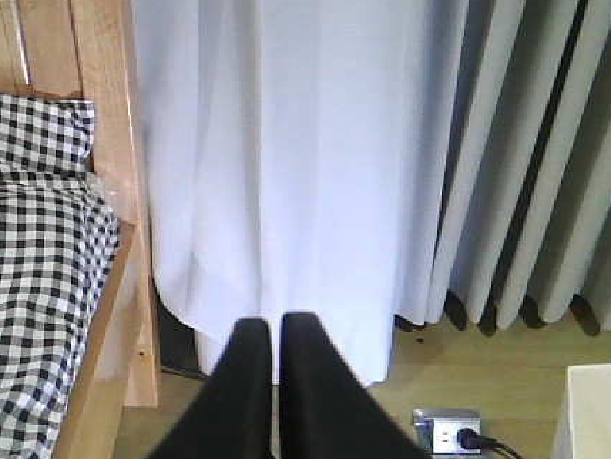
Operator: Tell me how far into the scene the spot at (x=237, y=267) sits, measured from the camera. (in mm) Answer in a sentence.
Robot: Seen from the camera, the spot at (x=237, y=267) lies at a depth of 1148 mm.
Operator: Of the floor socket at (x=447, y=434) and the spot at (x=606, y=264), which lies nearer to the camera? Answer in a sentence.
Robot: Weighing the floor socket at (x=447, y=434) against the spot at (x=606, y=264) for camera distance, the nearer is the floor socket at (x=447, y=434).
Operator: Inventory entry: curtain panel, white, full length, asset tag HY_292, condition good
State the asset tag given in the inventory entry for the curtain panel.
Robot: HY_292
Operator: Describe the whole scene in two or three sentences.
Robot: Pale curtains hang down to a brownish floor, with a wooden frame and black-and-white checkered fabric on the left. A small metallic outlet with a dark cord plugged into it sits on the floor toward the lower right. Dark gripper fingers reach up from the bottom edge, and part of a cream-coloured object shows at the right.
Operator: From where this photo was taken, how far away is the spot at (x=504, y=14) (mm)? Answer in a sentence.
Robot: Looking through the camera, the spot at (x=504, y=14) is about 1103 mm away.
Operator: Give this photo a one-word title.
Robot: Curtains
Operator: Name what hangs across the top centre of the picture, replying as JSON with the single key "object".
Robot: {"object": "white curtain"}
